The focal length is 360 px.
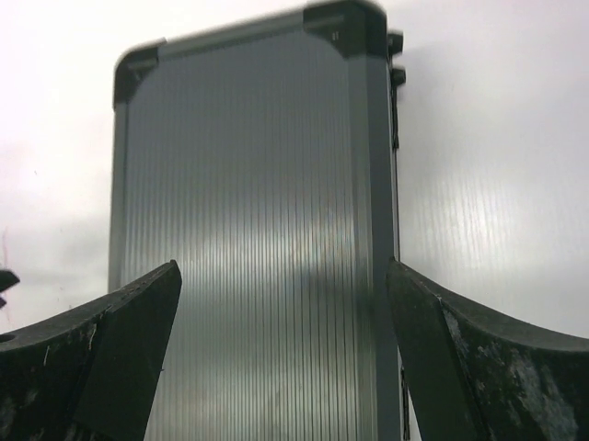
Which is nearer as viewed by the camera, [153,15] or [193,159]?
[193,159]

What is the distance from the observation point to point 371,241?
20.2 centimetres

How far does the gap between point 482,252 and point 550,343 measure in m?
0.23

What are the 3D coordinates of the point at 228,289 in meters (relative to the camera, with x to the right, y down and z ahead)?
(-0.043, 0.042, 0.227)

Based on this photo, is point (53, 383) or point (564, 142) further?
point (564, 142)

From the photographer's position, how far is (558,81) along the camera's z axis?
0.865ft

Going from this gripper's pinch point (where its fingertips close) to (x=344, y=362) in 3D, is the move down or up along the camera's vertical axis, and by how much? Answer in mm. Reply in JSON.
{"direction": "down", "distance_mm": 58}

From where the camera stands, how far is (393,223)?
206mm

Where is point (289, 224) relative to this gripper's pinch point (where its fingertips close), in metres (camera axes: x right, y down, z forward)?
(0.001, -0.018, 0.069)

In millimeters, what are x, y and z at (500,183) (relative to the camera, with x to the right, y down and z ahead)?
(152, -29, 269)

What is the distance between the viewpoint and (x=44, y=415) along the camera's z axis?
69 millimetres

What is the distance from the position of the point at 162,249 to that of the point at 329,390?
0.463ft

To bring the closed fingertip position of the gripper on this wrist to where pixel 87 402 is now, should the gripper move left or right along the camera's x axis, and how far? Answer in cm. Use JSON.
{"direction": "left", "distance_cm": 4.2}

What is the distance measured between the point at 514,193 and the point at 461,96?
87 mm

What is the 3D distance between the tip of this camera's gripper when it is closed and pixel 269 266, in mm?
72

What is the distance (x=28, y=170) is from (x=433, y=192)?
0.46m

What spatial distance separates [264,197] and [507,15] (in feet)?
0.80

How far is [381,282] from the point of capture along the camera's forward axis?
0.653ft

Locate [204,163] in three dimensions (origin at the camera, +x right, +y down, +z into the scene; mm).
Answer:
(-62, -40, 242)

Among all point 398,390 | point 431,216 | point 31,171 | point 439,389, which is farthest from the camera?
point 31,171

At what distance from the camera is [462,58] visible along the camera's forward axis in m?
0.29

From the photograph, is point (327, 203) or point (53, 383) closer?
point (53, 383)

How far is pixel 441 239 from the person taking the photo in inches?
10.96

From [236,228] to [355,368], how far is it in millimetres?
109

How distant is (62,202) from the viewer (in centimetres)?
41.3

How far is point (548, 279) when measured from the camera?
9.97 inches

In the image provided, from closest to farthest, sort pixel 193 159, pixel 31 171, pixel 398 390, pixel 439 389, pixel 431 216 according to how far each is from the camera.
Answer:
pixel 439 389 < pixel 398 390 < pixel 193 159 < pixel 431 216 < pixel 31 171
